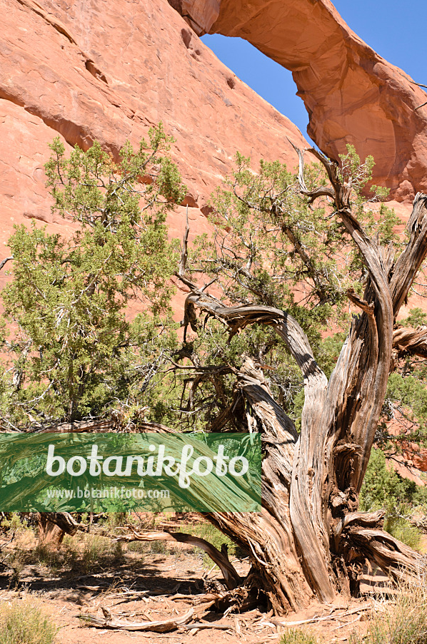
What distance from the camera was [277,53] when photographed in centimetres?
3245

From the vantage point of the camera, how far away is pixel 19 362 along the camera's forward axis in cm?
770

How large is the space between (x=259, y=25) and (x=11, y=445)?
107ft

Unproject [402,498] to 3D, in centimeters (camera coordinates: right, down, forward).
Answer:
(424, 396, 1100)

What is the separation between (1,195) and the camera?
53.7 ft

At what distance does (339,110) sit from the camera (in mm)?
33186

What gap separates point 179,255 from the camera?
8.57m

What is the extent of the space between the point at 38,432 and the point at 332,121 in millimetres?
32714

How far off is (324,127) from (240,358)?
2969 cm

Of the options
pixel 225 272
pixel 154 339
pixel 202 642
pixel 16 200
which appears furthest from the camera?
pixel 16 200

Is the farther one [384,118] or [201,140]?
[384,118]

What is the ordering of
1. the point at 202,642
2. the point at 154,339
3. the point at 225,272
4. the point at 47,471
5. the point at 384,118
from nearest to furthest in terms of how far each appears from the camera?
the point at 202,642, the point at 47,471, the point at 154,339, the point at 225,272, the point at 384,118

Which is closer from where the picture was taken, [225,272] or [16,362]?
[16,362]

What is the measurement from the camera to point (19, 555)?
8445mm

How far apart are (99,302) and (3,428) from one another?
98.2 inches

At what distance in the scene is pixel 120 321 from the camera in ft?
22.9

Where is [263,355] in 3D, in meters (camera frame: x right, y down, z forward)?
(0.97, 0.65, 9.44)

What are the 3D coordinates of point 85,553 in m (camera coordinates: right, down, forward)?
(-2.25, 4.06, 8.66)

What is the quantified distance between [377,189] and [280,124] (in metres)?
30.1

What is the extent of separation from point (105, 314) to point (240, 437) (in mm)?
2609

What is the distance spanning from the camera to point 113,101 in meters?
22.1

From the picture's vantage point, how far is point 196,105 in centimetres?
2757

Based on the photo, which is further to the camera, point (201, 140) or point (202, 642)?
point (201, 140)
